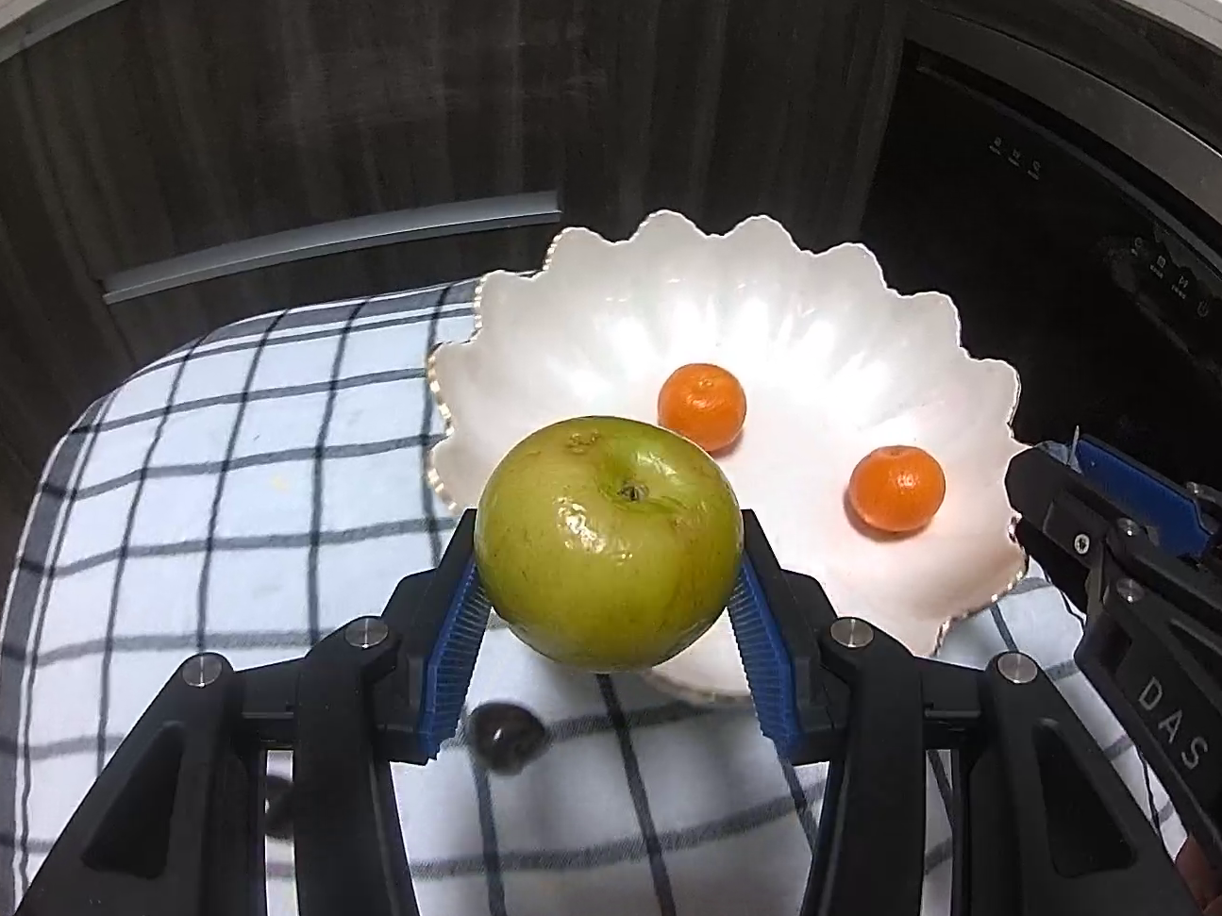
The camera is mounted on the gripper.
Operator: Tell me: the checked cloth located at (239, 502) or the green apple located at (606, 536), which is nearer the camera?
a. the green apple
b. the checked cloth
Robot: a.
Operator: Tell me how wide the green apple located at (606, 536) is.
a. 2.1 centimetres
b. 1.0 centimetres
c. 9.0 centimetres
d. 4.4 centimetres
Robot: d.
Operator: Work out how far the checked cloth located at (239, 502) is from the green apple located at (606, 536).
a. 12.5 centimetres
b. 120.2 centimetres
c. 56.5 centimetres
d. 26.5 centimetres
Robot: d.
